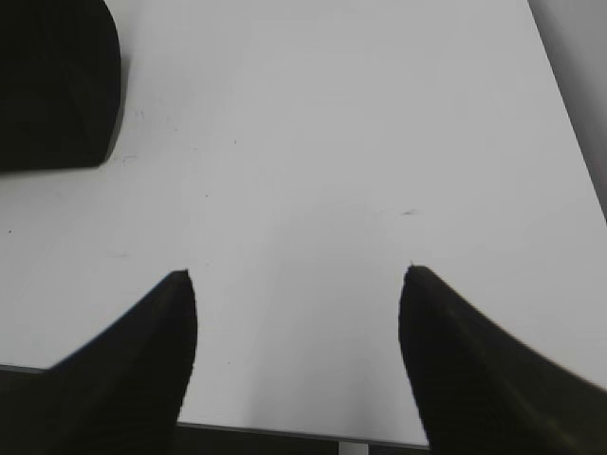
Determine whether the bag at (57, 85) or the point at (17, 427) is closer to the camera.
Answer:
the point at (17, 427)
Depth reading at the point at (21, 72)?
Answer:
31.8 cm
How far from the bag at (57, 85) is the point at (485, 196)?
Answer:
33.3 cm
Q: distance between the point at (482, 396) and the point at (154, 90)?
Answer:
40.5 cm
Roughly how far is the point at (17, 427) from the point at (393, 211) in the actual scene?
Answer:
32.8 cm
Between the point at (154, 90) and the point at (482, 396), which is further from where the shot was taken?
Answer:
the point at (154, 90)
